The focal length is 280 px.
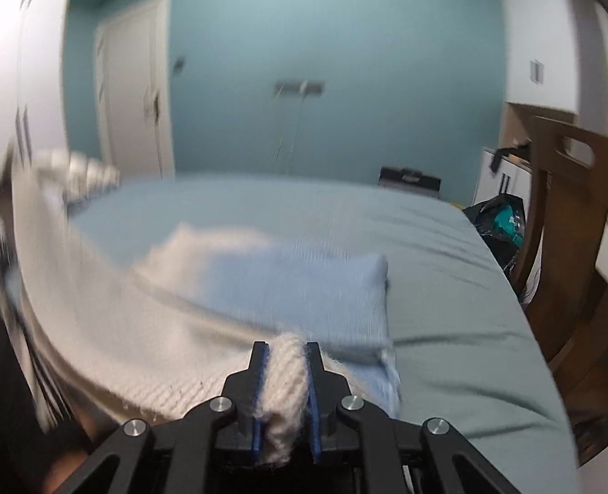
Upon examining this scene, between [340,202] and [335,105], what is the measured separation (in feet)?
3.562

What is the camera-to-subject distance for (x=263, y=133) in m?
1.917

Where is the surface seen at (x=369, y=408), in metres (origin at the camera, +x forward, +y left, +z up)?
(0.074, -0.021, -0.048)

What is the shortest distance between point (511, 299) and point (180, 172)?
92.56 inches

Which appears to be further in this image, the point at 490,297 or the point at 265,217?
the point at 265,217

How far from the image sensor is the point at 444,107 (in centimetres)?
155.6

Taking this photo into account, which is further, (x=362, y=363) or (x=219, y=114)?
(x=219, y=114)

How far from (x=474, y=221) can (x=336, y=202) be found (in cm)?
77.4

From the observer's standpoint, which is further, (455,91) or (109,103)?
(109,103)

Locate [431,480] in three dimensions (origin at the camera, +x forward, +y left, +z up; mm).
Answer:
(49, -36, -59)

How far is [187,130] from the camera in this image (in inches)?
78.33

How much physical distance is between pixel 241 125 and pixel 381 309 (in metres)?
1.838

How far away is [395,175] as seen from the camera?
1789mm

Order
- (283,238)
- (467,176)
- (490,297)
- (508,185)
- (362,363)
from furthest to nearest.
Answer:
(467,176) > (508,185) > (283,238) > (490,297) > (362,363)

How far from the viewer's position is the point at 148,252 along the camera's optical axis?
0.665 metres

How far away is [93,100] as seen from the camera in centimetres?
192.8

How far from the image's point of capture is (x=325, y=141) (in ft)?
6.109

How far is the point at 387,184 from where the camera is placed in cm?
179.8

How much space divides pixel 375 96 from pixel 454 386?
70.85 inches

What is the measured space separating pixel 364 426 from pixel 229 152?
2.177 meters

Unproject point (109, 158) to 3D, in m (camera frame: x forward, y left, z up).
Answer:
(2.210, 1.877, 0.946)

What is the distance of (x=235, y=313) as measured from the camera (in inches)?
18.75

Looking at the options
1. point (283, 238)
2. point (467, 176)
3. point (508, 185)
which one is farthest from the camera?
point (467, 176)
